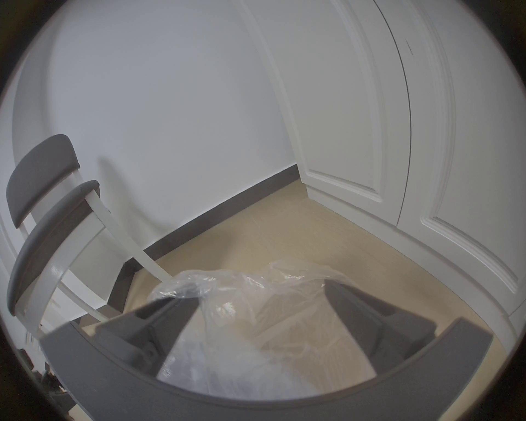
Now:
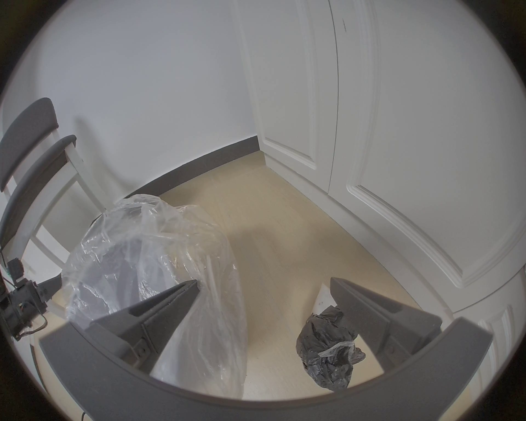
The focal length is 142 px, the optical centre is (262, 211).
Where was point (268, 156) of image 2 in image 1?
[312, 188]
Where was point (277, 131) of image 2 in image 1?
[326, 162]
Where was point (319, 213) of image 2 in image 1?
[383, 247]
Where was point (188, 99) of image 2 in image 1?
[218, 136]
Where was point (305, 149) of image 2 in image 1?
[366, 181]
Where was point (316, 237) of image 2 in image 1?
[387, 275]
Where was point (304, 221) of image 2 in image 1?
[370, 259]
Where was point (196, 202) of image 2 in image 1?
[239, 246]
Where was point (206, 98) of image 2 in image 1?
[236, 133]
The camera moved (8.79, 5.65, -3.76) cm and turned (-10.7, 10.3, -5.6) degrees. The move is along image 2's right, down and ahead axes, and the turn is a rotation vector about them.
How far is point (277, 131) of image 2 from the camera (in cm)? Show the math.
Same point in image 1: (326, 162)
Lens distortion: too large to triangulate
Estimated depth ≈ 41.6 cm
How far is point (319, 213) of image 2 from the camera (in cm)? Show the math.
Same point in image 1: (383, 247)
Lens distortion: too large to triangulate
Estimated depth ≈ 41.7 cm
